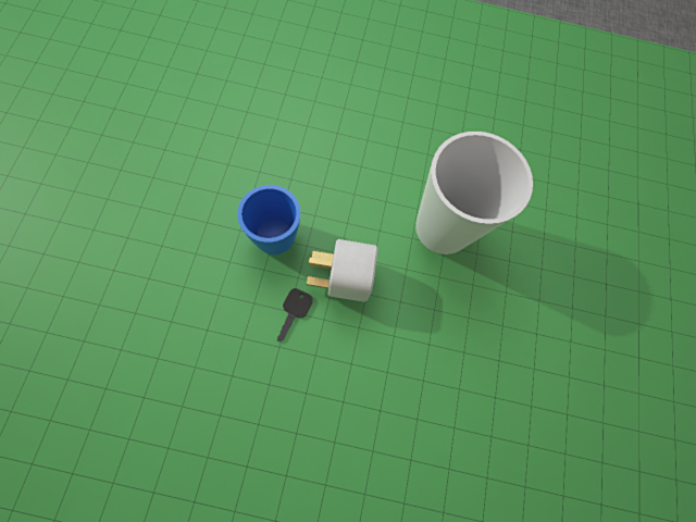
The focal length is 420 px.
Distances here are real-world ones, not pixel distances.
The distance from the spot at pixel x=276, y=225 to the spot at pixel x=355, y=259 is 0.09 m.
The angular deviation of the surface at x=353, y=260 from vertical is 90 degrees.
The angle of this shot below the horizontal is 71 degrees.
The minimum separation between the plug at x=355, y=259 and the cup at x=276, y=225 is 0.02 m.
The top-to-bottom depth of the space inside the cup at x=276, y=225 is 0.04 m.
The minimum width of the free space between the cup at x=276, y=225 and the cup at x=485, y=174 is 0.09 m.
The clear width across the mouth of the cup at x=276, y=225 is 0.04 m.
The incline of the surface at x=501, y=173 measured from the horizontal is 83 degrees.
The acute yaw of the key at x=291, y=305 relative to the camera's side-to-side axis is 65 degrees.
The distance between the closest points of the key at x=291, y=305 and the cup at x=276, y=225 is 0.03 m.
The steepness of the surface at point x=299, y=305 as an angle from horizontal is 0 degrees.
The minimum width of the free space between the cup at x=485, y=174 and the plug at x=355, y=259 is 0.04 m.
